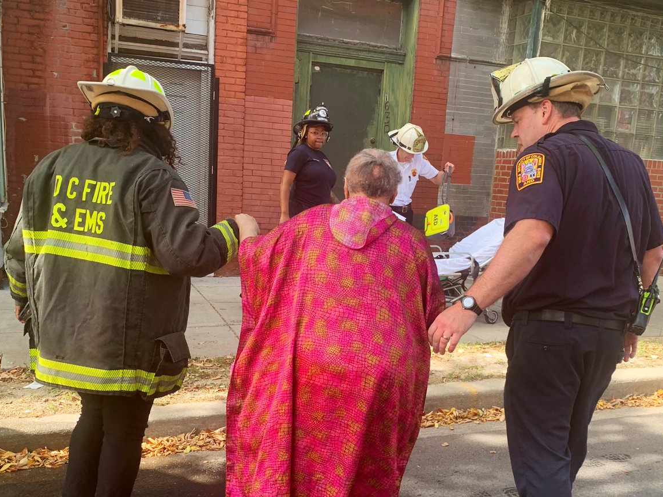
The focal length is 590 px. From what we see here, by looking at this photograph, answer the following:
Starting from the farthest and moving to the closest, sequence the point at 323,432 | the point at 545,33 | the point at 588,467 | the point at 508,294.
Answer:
the point at 545,33 → the point at 588,467 → the point at 508,294 → the point at 323,432

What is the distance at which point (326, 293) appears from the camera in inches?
88.2

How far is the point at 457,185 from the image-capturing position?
9.09 m

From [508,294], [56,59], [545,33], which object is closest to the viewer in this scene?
[508,294]

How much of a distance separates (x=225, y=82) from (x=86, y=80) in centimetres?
168

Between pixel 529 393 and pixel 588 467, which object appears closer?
pixel 529 393

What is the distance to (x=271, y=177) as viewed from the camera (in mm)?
7961

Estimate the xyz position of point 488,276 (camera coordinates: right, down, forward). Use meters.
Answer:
(0.63, 0.11, 2.35)

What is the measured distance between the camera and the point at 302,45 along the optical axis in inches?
322

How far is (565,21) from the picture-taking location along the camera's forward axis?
8.96 meters

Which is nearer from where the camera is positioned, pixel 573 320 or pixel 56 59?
pixel 573 320

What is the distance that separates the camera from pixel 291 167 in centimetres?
566

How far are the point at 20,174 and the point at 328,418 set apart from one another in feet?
20.7

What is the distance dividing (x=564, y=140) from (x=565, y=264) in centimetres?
52

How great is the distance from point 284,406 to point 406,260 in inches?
29.0

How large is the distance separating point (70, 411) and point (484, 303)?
2.91 m

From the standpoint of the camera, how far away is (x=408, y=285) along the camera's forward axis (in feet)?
7.62

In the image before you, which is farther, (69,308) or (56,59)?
(56,59)

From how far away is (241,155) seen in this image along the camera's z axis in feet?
25.6

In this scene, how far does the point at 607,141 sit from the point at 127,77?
2.08m

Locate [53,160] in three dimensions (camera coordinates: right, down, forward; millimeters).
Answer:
(-1162, -369, 2468)

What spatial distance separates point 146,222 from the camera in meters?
2.37

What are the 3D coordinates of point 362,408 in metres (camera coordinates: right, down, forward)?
(0.11, 0.60, 2.19)
